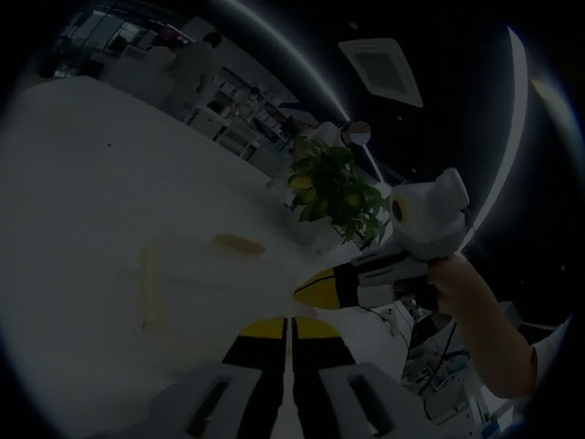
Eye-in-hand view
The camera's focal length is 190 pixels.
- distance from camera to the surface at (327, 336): 3.4in.
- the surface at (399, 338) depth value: 23.4in.
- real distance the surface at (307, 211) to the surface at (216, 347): 16.5in.
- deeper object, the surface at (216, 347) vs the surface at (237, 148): The surface at (237, 148).
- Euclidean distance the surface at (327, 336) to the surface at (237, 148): 122.6in.
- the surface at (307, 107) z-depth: 211.0in.
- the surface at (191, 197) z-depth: 13.6in.
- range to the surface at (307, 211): 20.7in.
